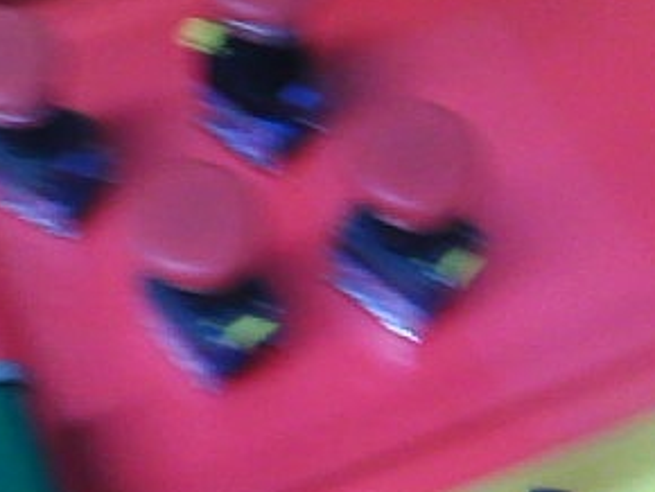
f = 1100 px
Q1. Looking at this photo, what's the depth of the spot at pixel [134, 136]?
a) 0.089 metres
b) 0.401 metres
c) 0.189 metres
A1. b) 0.401 metres

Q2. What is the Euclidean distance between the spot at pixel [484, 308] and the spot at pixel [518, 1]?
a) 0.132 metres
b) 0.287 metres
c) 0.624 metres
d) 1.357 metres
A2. a) 0.132 metres

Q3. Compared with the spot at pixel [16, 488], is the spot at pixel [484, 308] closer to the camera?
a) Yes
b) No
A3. b) No

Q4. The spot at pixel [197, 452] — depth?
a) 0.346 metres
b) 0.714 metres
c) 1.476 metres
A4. a) 0.346 metres

